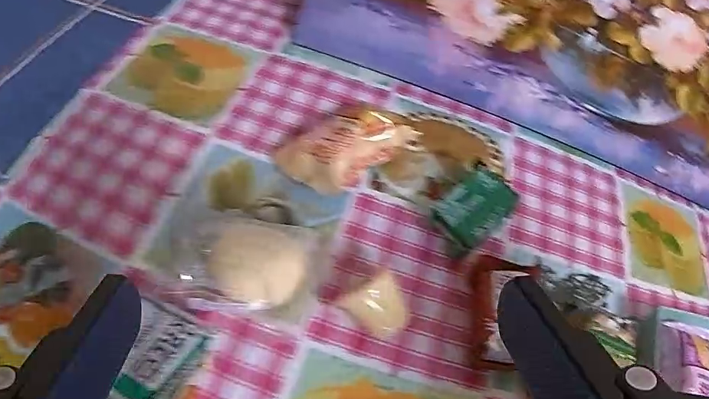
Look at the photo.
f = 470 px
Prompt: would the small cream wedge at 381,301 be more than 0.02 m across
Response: yes

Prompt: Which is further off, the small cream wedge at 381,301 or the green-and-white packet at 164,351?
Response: the small cream wedge

